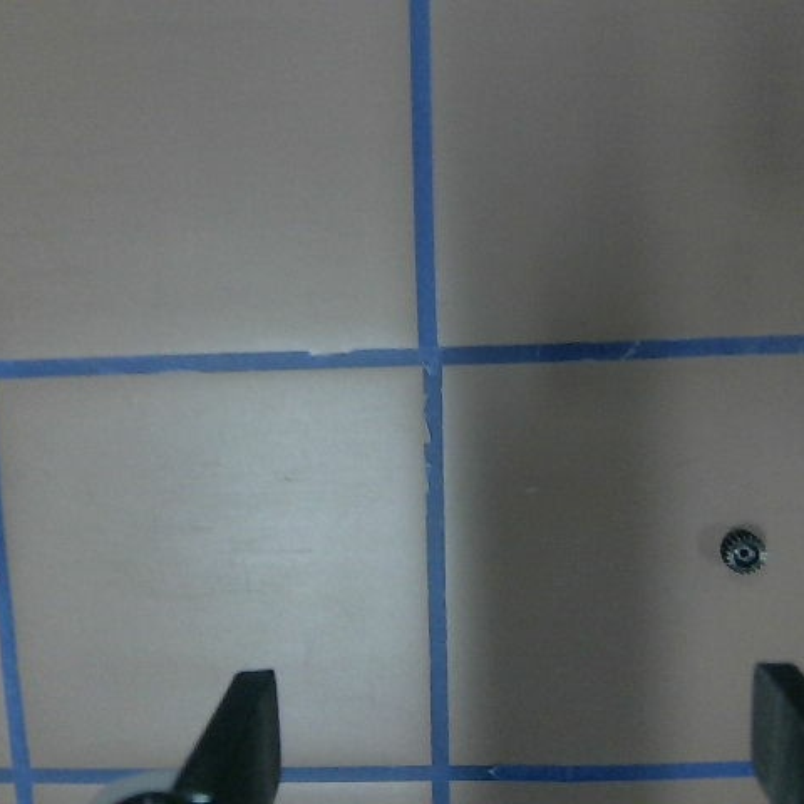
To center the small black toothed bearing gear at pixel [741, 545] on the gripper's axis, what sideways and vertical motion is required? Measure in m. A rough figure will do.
right 0.14 meters / down 0.05 meters
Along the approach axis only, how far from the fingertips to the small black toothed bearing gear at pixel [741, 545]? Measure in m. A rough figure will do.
0.25 meters
